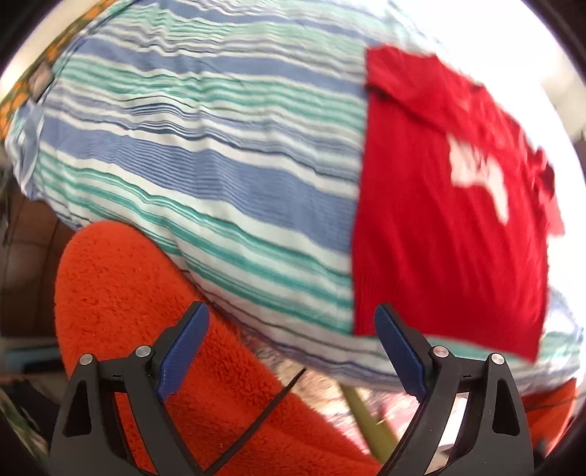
Estimate the distance from the camera to the spot at (232, 276).
=> about 163mm
Locate a striped sheet with one point.
=> (204, 176)
